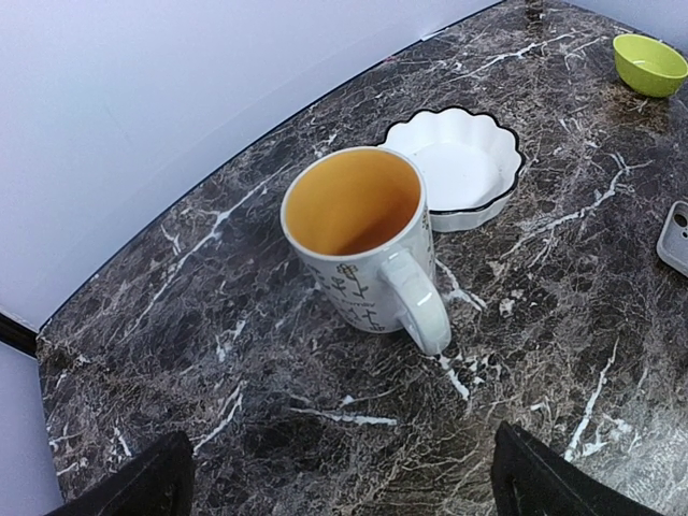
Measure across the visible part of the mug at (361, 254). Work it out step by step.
Actual span ~ 13.4 cm
Endpoints: (343, 150), (375, 332)
Span in pixels = sqrt((375 - 343)**2 + (332 - 150)**2) = 185 px
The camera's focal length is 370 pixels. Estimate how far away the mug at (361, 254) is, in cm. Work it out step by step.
Distance = focal length * actual span / span in pixels = 370 * 13.4 / 185 = 26.8 cm
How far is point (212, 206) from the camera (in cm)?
43.3
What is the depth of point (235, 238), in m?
0.392
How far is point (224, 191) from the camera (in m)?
0.439
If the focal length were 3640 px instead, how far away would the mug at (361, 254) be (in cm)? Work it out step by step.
Distance = focal length * actual span / span in pixels = 3640 * 13.4 / 185 = 263.7 cm
